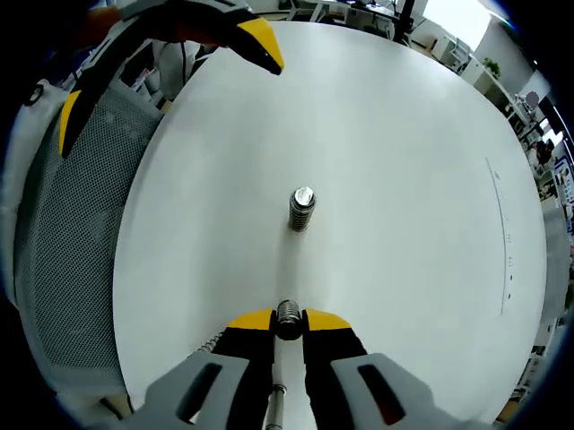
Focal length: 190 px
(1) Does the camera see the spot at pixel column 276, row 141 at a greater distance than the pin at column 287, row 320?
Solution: yes
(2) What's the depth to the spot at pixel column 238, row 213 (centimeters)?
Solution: Around 16.4 cm.
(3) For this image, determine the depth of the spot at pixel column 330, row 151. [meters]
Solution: 0.182 m from the camera.
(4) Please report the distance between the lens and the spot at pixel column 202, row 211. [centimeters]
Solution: The spot at pixel column 202, row 211 sits about 16.4 cm away.
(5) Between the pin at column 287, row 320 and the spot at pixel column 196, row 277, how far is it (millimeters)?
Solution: They're about 98 mm apart.
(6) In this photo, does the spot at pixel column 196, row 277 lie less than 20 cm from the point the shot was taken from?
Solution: yes
